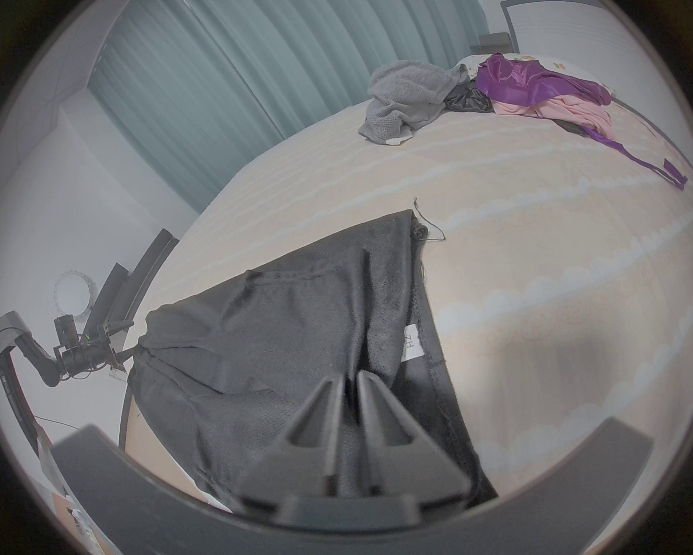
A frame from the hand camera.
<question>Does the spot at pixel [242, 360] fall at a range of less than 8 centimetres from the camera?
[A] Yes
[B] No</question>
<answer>[B]</answer>
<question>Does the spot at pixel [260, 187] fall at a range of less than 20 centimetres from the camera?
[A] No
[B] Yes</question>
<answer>[A]</answer>
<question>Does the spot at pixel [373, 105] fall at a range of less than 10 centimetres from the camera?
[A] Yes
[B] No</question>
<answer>[B]</answer>
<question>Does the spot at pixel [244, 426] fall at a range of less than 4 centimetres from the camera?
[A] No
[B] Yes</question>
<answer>[A]</answer>
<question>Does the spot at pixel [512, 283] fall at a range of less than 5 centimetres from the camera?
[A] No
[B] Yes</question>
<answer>[A]</answer>
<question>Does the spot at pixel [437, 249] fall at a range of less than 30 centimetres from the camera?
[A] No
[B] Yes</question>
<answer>[B]</answer>
